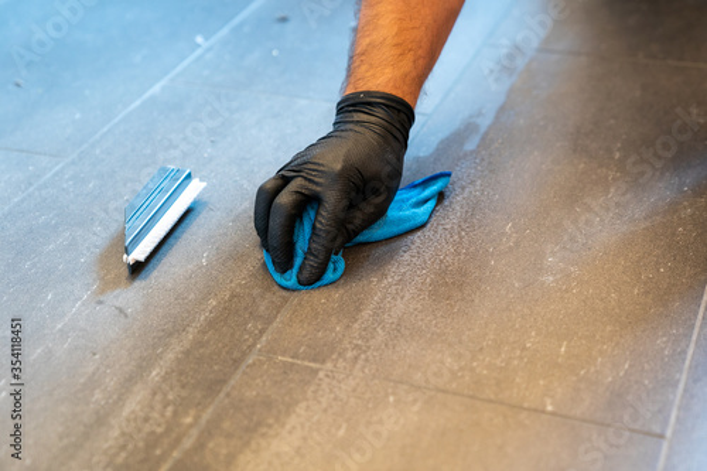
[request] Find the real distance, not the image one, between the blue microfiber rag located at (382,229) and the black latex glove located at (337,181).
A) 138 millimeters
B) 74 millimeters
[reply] B) 74 millimeters
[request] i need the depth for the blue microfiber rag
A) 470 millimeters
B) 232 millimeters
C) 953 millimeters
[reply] C) 953 millimeters
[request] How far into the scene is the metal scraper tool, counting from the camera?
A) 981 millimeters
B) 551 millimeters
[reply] A) 981 millimeters
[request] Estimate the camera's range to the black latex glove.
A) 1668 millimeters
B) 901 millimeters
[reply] B) 901 millimeters
